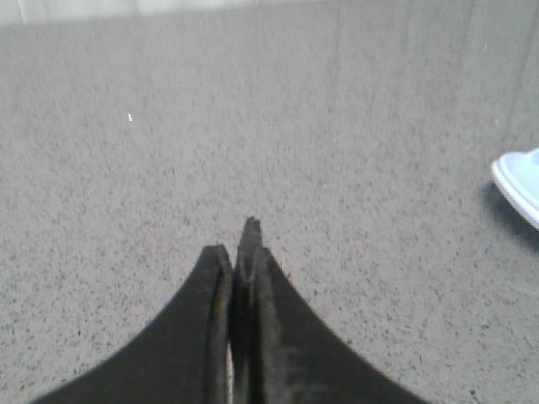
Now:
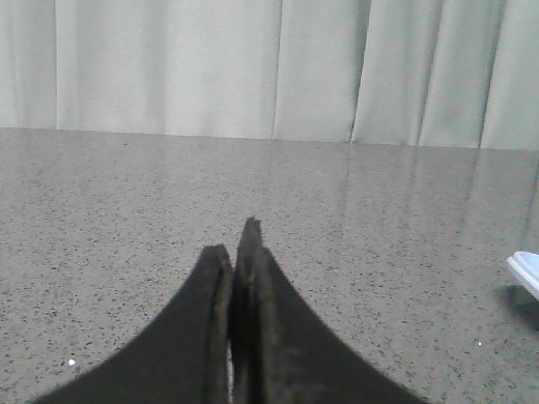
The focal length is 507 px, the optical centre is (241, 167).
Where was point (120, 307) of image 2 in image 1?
[123, 260]
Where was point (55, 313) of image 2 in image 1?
[63, 276]
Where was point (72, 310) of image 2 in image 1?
[78, 270]
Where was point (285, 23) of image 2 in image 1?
out of view
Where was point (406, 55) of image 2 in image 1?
out of view
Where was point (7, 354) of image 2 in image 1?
[28, 329]
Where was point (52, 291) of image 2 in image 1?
[56, 250]
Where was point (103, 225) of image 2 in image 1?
[92, 158]
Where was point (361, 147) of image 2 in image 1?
[351, 3]
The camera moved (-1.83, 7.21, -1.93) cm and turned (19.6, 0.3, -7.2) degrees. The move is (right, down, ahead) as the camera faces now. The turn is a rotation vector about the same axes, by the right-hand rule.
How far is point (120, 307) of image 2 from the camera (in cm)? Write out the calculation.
In image 1: (123, 260)
Lens distortion: small
Corrected for the turn = (123, 260) rotated by (-19.6, -0.3, 7.2) degrees = (81, 440)
Parallax in y = 440 - 307 = 133 px
Pixels from centre = 440 - 167 = 273 px
Depth = (focal length * move down - pixels from centre * move ahead) / parallax = (507 * 7.21 - 273 * (-1.93)) / 133 = (3655.47 - (-526.89)) / 133 = 4182.36 / 133 = 31.4 cm
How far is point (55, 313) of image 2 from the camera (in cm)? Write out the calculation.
In image 1: (63, 276)
Lens distortion: small
Corrected for the turn = (63, 276) rotated by (-19.6, -0.3, 7.2) degrees = (9, 452)
Parallax in y = 452 - 313 = 139 px
Pixels from centre = 452 - 167 = 285 px
Depth = (focal length * move down - pixels from centre * move ahead) / parallax = (507 * 7.21 - 285 * (-1.93)) / 139 = (3655.47 - (-550.05)) / 139 = 4205.52 / 139 = 30.3 cm
